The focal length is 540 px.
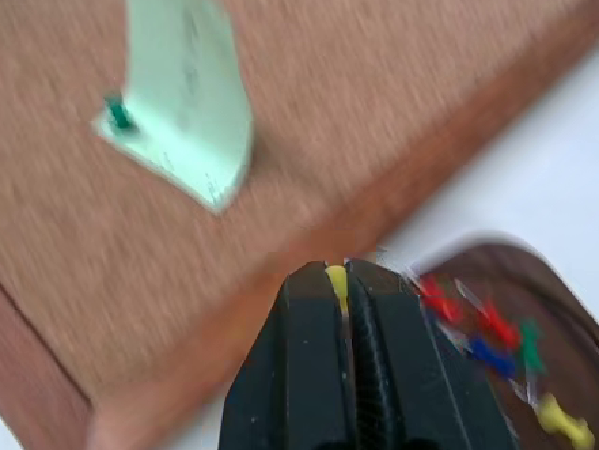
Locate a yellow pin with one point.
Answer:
(336, 286)

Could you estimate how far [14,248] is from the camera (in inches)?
5.99

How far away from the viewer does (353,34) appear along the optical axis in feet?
0.681

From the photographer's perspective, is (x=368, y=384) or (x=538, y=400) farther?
(x=538, y=400)

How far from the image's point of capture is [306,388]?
0.062 meters

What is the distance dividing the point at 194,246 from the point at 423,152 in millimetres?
84

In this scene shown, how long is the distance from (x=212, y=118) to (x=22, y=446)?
10.8 cm

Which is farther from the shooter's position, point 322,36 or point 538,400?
point 322,36

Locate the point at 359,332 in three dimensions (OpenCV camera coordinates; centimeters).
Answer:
(0.9, 1.6, 7.8)

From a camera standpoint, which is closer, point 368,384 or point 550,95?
point 368,384

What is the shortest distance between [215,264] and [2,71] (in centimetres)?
10.2

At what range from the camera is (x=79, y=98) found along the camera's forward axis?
0.583ft

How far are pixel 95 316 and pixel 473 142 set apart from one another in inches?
5.37

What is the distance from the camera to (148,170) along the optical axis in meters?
0.170

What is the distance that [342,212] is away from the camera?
171 mm

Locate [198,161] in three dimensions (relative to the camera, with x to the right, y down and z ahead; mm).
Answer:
(-33, -21, 174)

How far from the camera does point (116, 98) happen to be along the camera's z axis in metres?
0.180

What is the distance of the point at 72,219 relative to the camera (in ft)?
0.520
